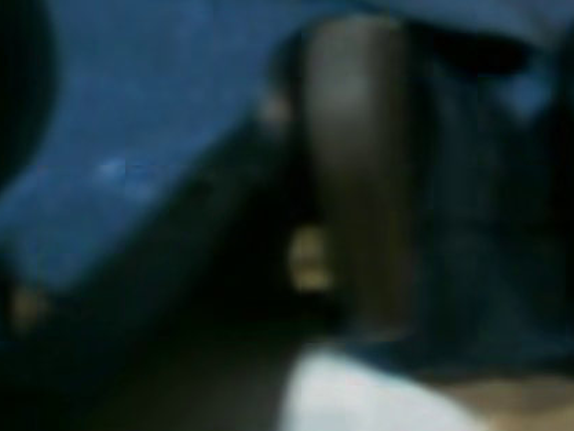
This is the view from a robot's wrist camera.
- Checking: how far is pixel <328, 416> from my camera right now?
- The camera is 0.121m from pixel <328, 416>.
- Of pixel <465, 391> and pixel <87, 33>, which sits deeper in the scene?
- Pixel <87, 33> is further.
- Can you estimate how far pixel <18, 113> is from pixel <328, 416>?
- Approximately 0.074m.
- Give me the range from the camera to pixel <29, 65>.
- That's 0.142m.
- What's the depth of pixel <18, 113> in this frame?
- Estimated at 0.143m.
